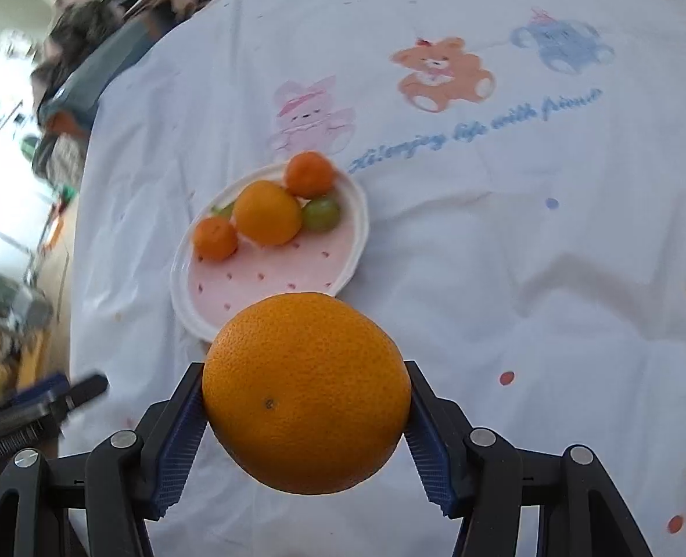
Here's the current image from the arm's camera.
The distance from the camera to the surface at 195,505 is 8.7 inches.
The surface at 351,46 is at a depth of 16.5 inches.
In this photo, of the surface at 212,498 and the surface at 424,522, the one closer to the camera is the surface at 424,522.
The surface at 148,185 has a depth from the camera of 17.3 inches.
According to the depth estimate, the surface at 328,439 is 3.3 inches from the camera.
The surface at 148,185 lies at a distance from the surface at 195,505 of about 16.2 inches.
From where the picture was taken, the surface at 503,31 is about 12.8 inches away.
